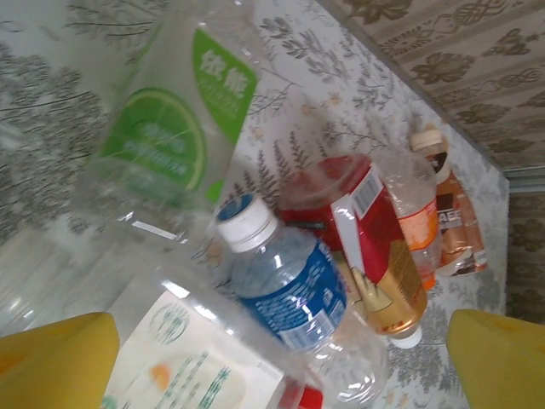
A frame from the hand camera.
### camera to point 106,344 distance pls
8.9cm, roughly.

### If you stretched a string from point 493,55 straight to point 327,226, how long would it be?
Approximately 32.8cm.

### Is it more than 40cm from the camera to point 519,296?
Yes.

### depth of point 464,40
Point 464,40 sits about 36.0cm away.

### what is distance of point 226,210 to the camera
Around 19.2cm.

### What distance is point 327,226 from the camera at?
The camera is 21.3cm from point 327,226.

